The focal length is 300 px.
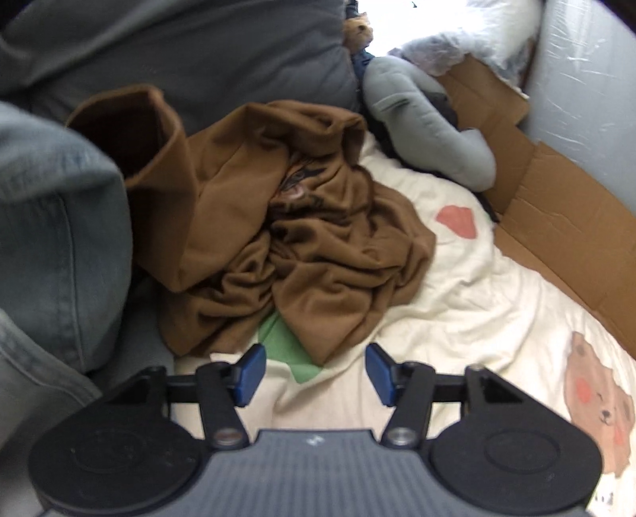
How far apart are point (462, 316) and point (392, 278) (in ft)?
0.320

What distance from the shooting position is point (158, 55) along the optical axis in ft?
0.678

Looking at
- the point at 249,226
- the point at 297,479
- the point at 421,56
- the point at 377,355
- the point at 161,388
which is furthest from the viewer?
the point at 421,56

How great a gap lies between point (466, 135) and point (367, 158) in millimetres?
217

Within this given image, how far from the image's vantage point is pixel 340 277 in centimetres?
22.9

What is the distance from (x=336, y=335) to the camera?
213 mm

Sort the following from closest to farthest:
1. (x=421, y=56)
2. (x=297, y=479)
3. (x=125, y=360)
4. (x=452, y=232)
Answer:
(x=297, y=479) < (x=125, y=360) < (x=452, y=232) < (x=421, y=56)

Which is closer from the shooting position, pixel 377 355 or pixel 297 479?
pixel 297 479

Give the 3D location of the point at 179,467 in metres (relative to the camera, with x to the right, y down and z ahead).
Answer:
(-0.027, 0.037, 0.045)

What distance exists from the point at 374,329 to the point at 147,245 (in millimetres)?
185

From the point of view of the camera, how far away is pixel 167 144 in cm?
10.9

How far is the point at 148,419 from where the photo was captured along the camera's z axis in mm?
58

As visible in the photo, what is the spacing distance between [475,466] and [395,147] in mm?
440

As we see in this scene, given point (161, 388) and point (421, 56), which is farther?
point (421, 56)

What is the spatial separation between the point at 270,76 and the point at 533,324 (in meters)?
0.461

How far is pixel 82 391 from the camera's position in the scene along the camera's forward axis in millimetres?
119

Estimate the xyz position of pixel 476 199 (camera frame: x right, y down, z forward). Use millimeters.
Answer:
(256, -128, 401)

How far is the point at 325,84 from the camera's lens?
1.136 feet

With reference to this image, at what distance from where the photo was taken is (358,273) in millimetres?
238

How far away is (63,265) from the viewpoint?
10.7 centimetres

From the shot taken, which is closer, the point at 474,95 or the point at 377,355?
the point at 377,355

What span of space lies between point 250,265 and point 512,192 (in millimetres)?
588

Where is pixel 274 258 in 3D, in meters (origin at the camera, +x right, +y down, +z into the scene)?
(-0.032, -0.017, 0.231)
